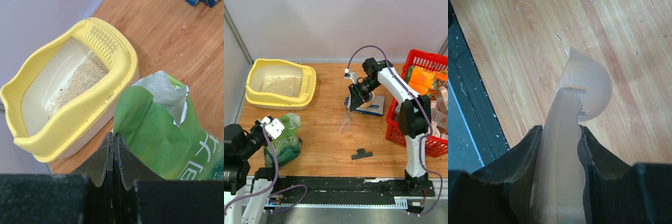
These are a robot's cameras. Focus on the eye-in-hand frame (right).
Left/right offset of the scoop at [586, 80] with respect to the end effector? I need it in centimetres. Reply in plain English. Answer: 2.7 cm to the right, more or less.
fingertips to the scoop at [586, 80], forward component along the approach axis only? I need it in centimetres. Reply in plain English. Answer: Looks like 4.1 cm.
